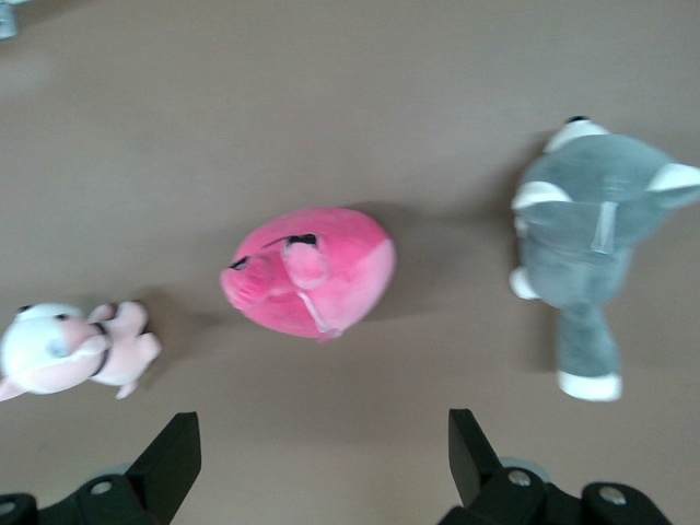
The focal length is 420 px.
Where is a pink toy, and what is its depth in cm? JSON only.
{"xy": [314, 268], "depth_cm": 36.8}
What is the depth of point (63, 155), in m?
0.62
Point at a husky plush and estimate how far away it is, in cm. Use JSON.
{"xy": [602, 188], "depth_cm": 33.0}
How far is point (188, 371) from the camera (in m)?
0.65
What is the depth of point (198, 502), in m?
0.70
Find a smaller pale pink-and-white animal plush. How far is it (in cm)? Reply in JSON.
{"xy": [55, 349], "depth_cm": 49.7}
